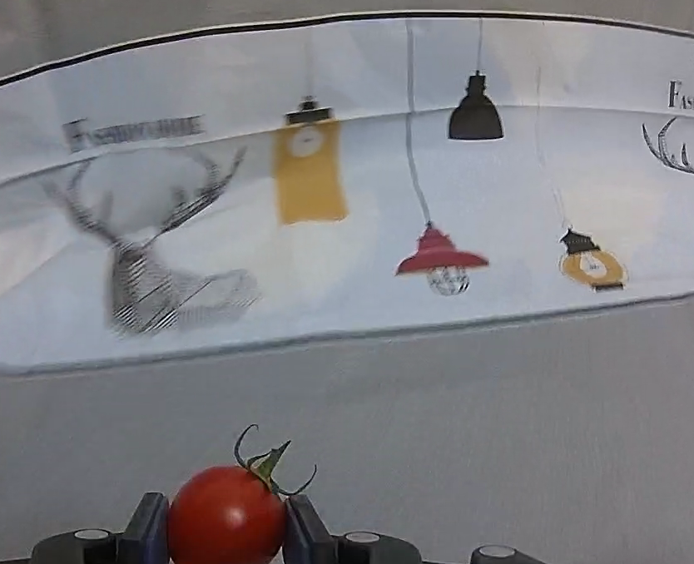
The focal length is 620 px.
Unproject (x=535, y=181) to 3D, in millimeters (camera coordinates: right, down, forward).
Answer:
(187, -100, 586)

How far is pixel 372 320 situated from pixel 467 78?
257mm

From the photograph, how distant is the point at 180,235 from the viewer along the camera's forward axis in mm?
519

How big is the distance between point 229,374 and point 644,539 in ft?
1.029

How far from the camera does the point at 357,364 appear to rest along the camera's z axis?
44.5cm

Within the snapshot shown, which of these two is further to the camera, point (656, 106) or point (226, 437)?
point (656, 106)

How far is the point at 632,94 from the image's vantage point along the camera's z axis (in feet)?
1.952

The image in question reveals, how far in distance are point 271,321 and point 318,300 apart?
42 mm

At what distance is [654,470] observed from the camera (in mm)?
387

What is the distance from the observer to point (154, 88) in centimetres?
47.9

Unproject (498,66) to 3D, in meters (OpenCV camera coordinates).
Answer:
(0.150, -0.206, 0.558)

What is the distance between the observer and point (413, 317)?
1.574 feet

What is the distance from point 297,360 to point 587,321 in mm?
238

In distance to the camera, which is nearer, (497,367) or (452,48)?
(497,367)

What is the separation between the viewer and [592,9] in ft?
1.783

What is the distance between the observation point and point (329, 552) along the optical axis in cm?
10.3

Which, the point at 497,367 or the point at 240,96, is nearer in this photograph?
the point at 497,367

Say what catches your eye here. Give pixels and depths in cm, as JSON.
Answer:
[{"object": "cherry tomato", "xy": [224, 535], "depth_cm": 12.2}, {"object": "patterned bedspread", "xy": [535, 337], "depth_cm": 46.9}, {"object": "grey bedsheet", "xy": [535, 418], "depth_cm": 41.6}]
